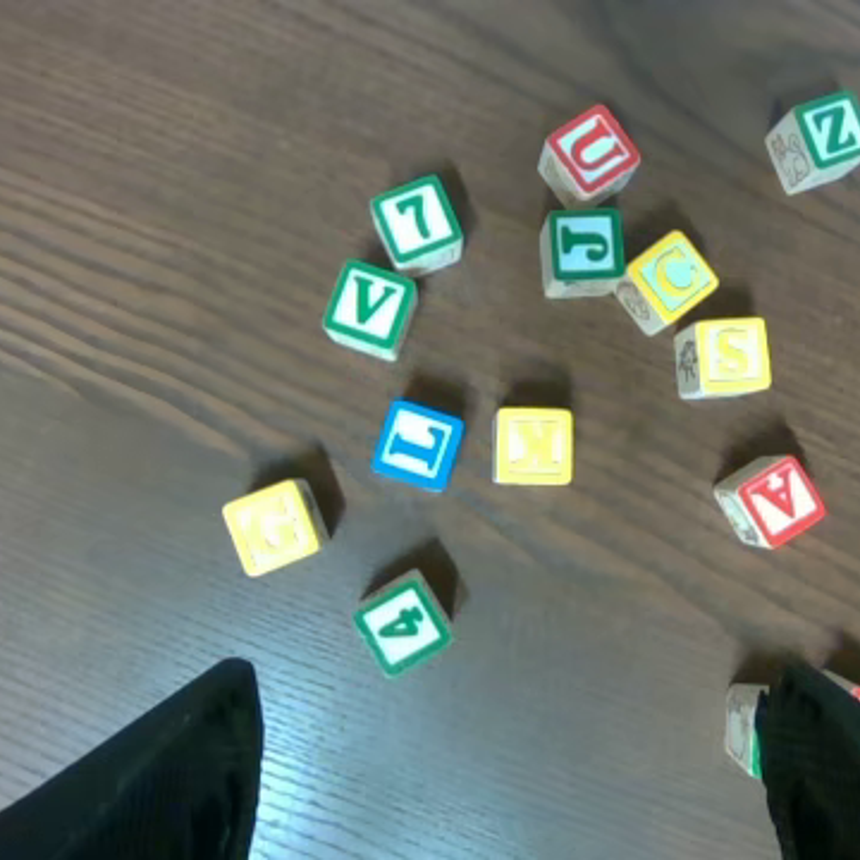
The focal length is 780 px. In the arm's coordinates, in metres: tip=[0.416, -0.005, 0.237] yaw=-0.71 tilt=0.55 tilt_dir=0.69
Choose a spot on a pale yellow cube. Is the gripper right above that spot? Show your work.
Pale yellow cube: at (720, 347)
Going straight down, the gripper lands at: (442, 556)
Error right in the picture ≈ 0.112 m
Error up in the picture ≈ 0.089 m
Picture right, in the arm's axes = (cos(yaw), sin(yaw)) = (cos(-0.71), sin(-0.71)) = (0.758, -0.652)
Picture up, in the arm's axes = (-sin(yaw), cos(yaw)) = (0.652, 0.758)
Move = error right · picture right + error up · picture up = 0.112 · (0.758, -0.652) + 0.089 · (0.652, 0.758) = (0.143, -0.006) m
Goal = tip + move = (0.416, -0.005) + (0.143, -0.006) = (0.559, -0.011) m
Length of the move = √(0.143² + (-0.006)²) = 0.143 m
Lined up (within 0.02 m)? 0.143 ≥ 0.02, so no
